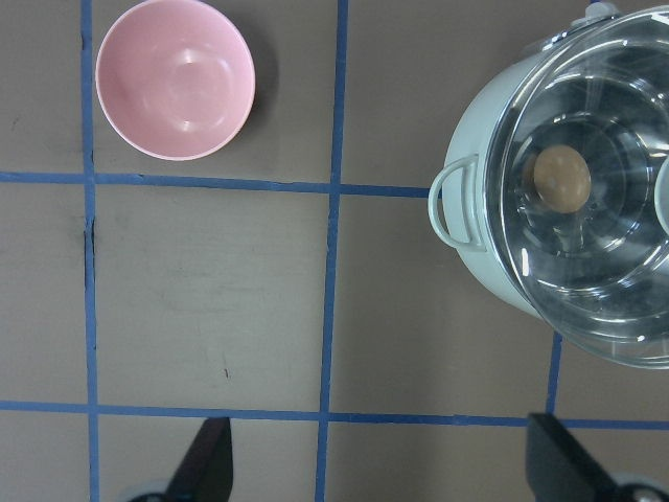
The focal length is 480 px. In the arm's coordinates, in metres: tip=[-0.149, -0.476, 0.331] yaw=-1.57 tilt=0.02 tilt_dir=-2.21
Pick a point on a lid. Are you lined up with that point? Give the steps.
Lid: pixel (579, 151)
Spot straight below the gripper: (344, 271)
Gap right in the image ≈ 0.213 m
Gap up in the image ≈ 0.114 m
Image right, in the arm's axes = (cos(yaw), sin(yaw)) = (cos(-1.57), sin(-1.57)) = (0.001, -1.000)
Image up, in the arm's axes = (-sin(yaw), cos(yaw)) = (1.000, 0.001)
Move = gap right × image right + gap up × image up = 0.213 × (0.001, -1.000) + 0.114 × (1.000, 0.001) = (0.114, -0.213) m
Goal = tip + move = (-0.149, -0.476) + (0.114, -0.213) = (-0.035, -0.689) m
Distance to move = √(0.114² + (-0.213)²) = 0.242 m
Lined up (within 0.02 m)? 0.242 ≥ 0.02, so no
